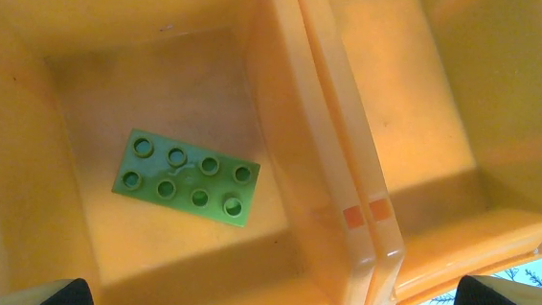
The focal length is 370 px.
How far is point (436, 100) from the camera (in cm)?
22.5
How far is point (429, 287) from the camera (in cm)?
17.5
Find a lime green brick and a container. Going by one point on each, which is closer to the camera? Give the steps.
Lime green brick: pixel (165, 172), depth ~ 17.4 cm
Container: pixel (438, 24), depth ~ 22.8 cm
Comparison: 17.4 < 22.8
Closer to the camera: lime green brick
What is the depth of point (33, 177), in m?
0.14
